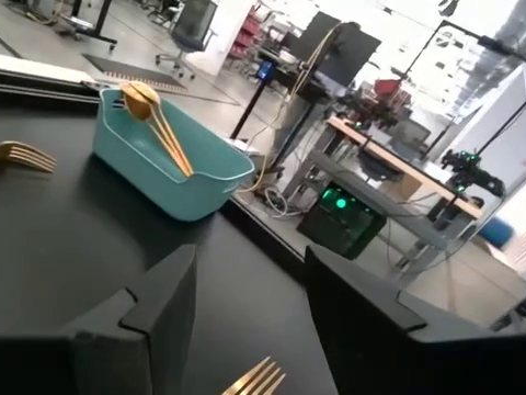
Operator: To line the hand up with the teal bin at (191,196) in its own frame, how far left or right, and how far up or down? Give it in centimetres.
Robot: 4.4 cm left, 8.9 cm down
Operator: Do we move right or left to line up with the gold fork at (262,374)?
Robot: right
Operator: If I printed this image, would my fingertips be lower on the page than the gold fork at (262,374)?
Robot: no
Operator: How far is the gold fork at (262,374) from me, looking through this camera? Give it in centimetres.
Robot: 31.1 cm
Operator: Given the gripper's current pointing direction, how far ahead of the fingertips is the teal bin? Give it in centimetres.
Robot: 29.4 cm
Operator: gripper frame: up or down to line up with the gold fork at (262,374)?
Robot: down
